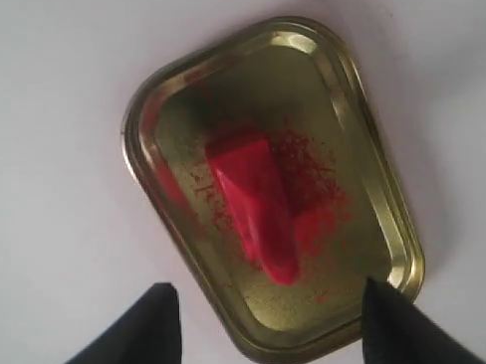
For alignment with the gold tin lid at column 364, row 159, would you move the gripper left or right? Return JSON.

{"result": "right"}

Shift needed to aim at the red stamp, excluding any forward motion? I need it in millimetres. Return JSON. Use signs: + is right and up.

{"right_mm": -5, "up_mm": 14}

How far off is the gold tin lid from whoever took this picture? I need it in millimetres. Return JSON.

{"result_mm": 186}

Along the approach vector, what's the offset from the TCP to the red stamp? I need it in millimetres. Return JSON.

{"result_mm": 35}

